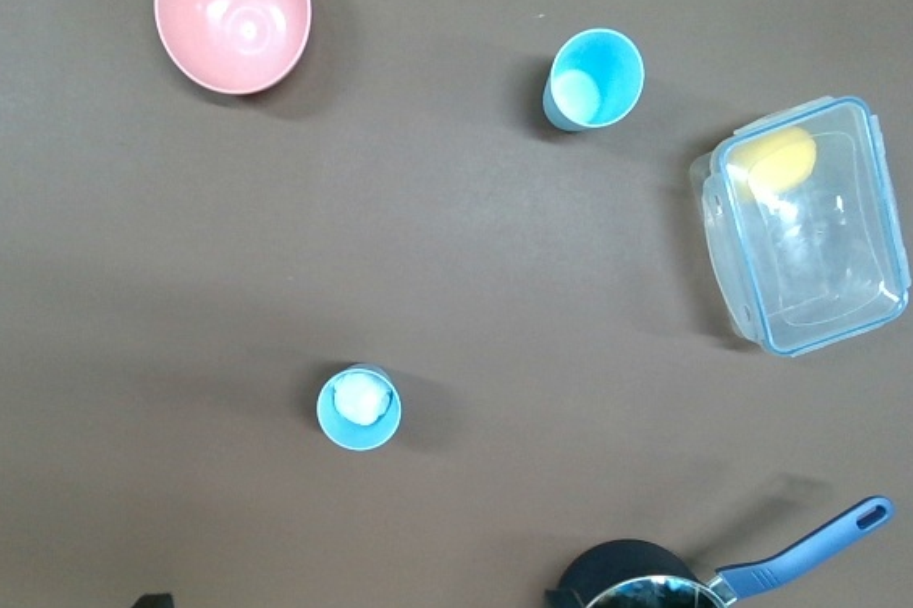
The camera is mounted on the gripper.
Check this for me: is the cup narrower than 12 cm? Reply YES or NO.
YES

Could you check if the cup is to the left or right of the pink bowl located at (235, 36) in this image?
Right

